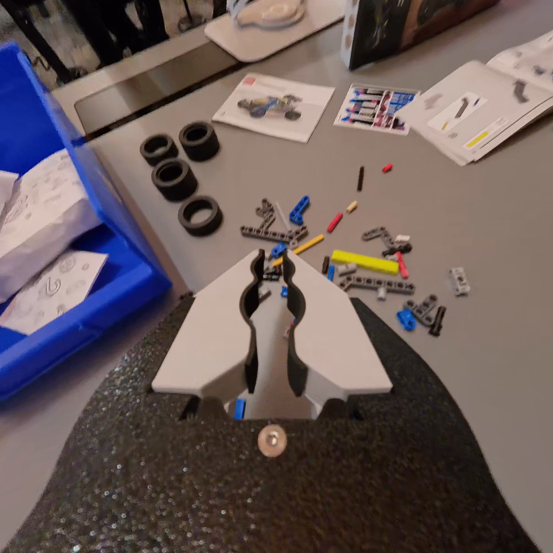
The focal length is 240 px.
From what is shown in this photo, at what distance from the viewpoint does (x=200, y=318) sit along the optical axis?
8.6 centimetres

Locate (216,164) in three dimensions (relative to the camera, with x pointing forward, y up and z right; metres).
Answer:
(0.282, 0.133, -0.072)

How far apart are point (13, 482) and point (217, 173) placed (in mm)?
315

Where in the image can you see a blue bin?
(124, 273)

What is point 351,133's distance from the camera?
10.97 inches

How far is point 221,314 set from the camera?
8.8 cm

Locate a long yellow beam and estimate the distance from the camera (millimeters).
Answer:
(365, 262), 204 millimeters

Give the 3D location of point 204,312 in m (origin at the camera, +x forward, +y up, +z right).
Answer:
(0.088, -0.014, -0.027)

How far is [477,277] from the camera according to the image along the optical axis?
0.642ft

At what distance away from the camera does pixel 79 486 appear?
1.80 inches

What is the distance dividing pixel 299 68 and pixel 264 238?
0.29 m

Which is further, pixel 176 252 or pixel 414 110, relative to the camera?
pixel 414 110

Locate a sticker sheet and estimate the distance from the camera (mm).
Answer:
[375,108], 291 mm

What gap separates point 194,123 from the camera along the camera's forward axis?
0.28 m

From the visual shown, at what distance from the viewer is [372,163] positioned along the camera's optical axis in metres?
0.26

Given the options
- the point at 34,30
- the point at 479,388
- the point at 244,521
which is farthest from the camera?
the point at 34,30

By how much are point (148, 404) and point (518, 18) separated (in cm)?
59.8

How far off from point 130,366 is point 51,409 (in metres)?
0.20

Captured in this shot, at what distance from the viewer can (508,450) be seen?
15.0 cm

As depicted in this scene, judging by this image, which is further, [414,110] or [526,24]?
[526,24]
